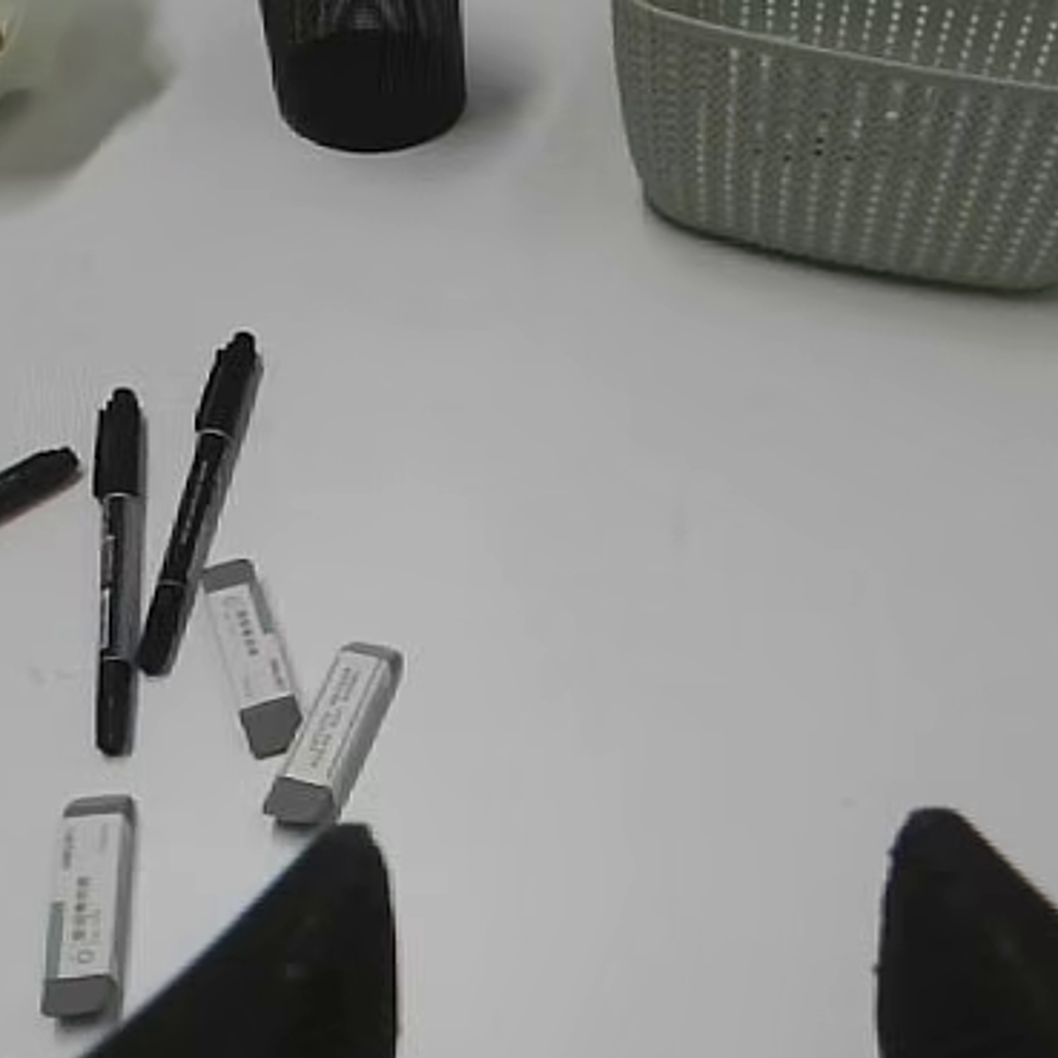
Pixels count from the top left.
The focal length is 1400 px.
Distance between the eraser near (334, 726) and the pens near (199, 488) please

9.9 centimeters.

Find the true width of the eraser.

1.9 centimeters.

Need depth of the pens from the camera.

41.8 centimeters.

